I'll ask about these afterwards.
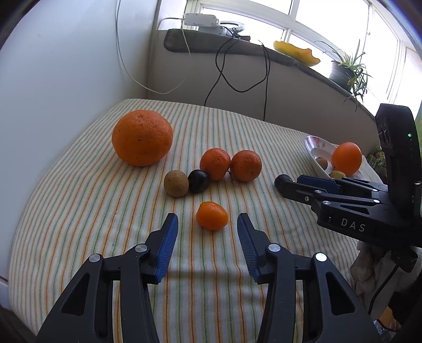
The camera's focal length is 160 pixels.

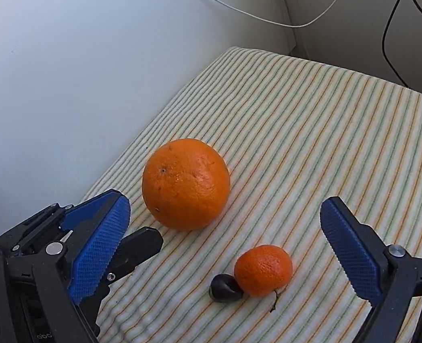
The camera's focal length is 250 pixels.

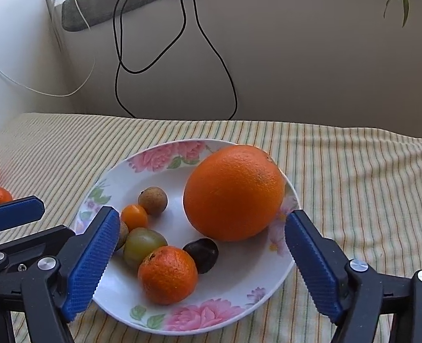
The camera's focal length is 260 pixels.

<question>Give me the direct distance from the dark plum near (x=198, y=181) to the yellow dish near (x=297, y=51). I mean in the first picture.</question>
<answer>0.546m</answer>
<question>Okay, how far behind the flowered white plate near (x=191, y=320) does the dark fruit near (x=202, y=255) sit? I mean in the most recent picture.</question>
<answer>0.035m</answer>
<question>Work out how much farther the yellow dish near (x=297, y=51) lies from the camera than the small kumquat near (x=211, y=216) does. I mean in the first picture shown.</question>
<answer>0.227m</answer>
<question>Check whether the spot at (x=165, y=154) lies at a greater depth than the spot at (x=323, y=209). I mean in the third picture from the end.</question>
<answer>yes</answer>
